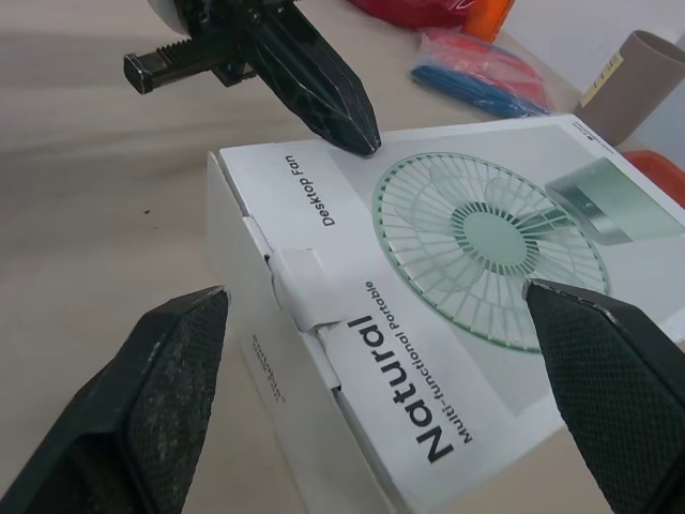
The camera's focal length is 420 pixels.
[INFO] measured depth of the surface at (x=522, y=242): 0.189m
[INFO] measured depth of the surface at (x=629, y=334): 0.068m
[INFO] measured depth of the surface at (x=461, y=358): 0.140m
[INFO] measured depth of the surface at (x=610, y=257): 0.200m
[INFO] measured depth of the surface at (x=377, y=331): 0.138m
